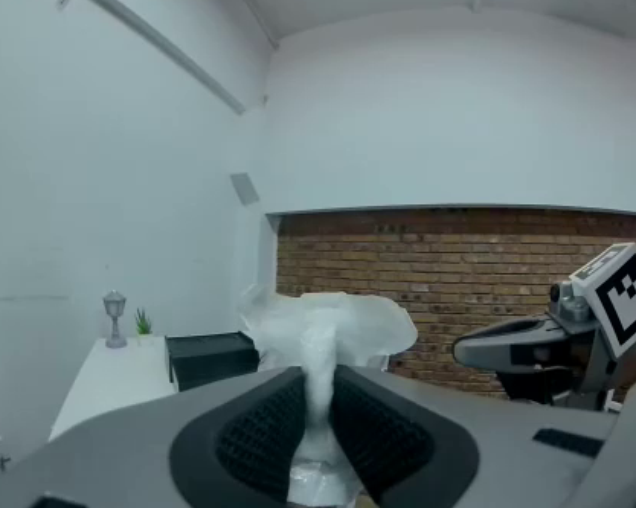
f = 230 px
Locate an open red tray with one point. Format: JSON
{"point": null}
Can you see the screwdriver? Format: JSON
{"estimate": false}
